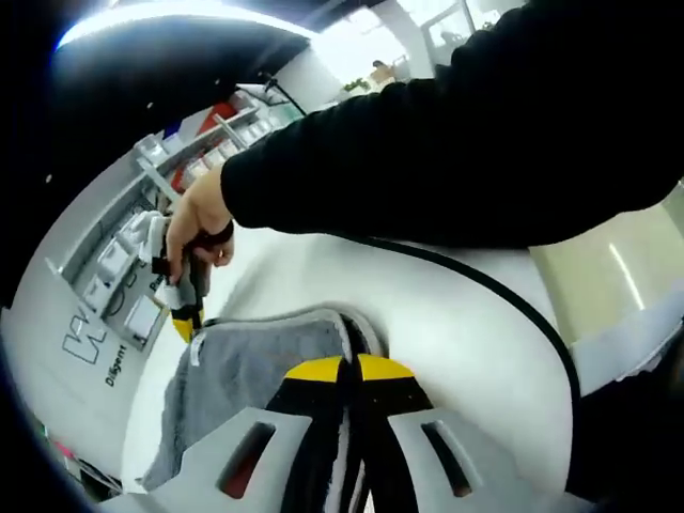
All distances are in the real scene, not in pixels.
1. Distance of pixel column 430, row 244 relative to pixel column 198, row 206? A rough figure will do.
238 millimeters
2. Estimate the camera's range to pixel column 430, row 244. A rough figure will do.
153 millimeters
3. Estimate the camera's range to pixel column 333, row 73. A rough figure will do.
4025 millimeters
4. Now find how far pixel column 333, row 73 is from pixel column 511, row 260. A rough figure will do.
5786 millimeters
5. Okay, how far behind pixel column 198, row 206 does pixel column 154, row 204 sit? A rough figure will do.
1929 millimeters
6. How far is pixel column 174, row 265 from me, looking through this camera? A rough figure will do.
221 millimeters
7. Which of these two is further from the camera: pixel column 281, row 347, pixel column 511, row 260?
pixel column 281, row 347
